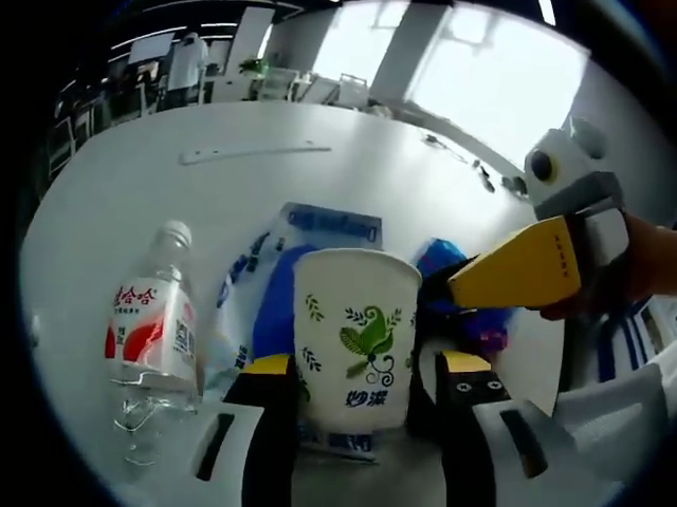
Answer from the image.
Need depth of the spot at pixel <308, 208> from the camera. Use a full sentence.
The depth of the spot at pixel <308, 208> is 0.213 metres.
How far does the spot at pixel <497, 116> lie from the point of view of this shot? Use a full sentence.
Measured from the camera, the spot at pixel <497, 116> is 1.574 metres away.
Find the distance between the spot at pixel <391, 165> and the spot at pixel <308, 208>. Use a full sentence.
As the crow flies, the spot at pixel <391, 165> to the spot at pixel <308, 208> is 0.325 metres.
